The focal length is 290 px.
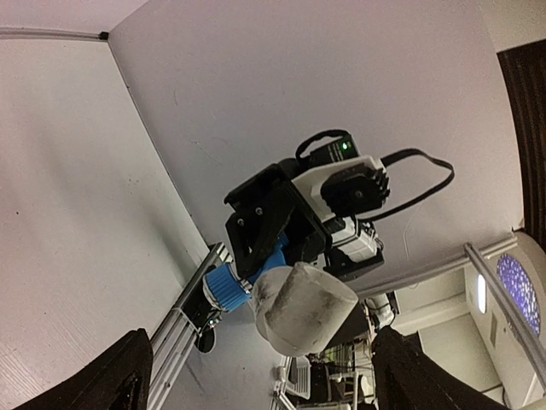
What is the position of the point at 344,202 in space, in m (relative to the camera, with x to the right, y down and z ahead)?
(0.065, 0.002, 0.236)

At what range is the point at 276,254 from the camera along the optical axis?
0.713ft

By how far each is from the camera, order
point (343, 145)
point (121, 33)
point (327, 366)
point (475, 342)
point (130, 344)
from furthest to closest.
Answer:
point (475, 342)
point (327, 366)
point (121, 33)
point (343, 145)
point (130, 344)

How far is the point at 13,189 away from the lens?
353 millimetres

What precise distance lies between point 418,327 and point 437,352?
0.74 meters

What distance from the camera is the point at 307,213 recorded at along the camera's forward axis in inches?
10.25

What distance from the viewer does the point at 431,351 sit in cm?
457.1

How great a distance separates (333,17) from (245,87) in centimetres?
28.5

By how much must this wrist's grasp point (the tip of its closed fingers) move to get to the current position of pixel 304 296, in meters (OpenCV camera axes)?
(0.015, -0.013, 0.017)

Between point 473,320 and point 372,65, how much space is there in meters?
6.29

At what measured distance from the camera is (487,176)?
63.7cm

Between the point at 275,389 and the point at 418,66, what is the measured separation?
107.7 cm

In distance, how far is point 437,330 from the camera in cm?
492.0

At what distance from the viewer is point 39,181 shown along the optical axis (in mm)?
408

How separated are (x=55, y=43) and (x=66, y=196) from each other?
15.05 inches

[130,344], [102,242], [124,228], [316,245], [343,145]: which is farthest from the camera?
[124,228]

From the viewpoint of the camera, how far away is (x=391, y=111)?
64.3 centimetres

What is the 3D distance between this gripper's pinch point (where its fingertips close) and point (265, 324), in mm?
33

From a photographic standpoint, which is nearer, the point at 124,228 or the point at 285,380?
the point at 124,228

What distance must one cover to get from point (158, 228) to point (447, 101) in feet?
2.58

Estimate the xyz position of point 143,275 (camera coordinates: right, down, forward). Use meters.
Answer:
(-0.267, 0.165, 0.583)

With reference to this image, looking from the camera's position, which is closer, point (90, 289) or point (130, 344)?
point (130, 344)

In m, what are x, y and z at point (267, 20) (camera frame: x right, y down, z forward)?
(0.004, -0.440, 0.625)

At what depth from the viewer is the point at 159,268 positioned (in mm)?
635

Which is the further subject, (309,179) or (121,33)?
(121,33)

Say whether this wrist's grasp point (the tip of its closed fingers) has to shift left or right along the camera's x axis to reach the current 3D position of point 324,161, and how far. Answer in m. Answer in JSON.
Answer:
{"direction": "right", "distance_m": 0.063}

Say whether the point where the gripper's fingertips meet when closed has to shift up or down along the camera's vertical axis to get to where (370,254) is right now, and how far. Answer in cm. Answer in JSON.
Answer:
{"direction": "down", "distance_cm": 5.4}
